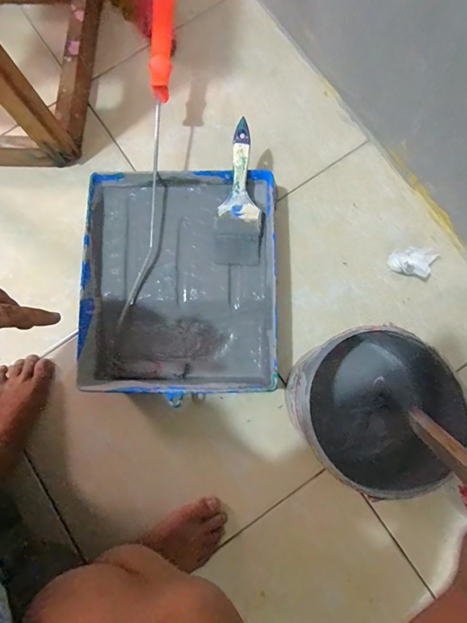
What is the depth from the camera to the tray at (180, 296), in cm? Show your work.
Edges: (177, 172), (177, 406)
Actual size across the view ≈ 37.4 cm
Apparent size = 406 - 172 = 234 px
Focal length ≈ 350 px
Distance from the camera = focal length * actual size / apparent size = 350 * 37.4 / 234 = 55.9 cm
